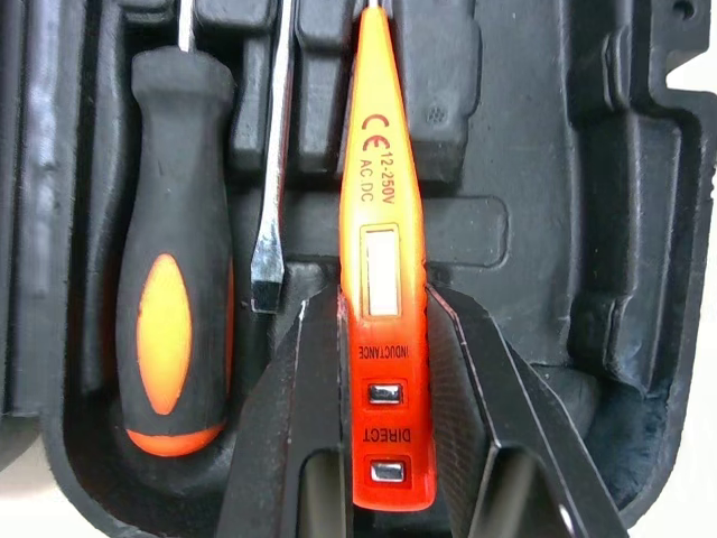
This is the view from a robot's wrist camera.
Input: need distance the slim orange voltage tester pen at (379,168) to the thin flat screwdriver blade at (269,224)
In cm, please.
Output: approximately 2.8 centimetres
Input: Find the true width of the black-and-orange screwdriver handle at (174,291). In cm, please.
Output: approximately 2.3 centimetres
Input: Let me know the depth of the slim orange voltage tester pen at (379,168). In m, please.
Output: approximately 0.095 metres
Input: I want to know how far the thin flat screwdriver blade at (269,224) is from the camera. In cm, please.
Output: approximately 10.0 centimetres
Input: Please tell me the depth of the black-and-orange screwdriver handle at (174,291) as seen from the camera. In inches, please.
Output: approximately 3.7 inches
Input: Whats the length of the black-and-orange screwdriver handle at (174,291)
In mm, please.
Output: approximately 90 millimetres
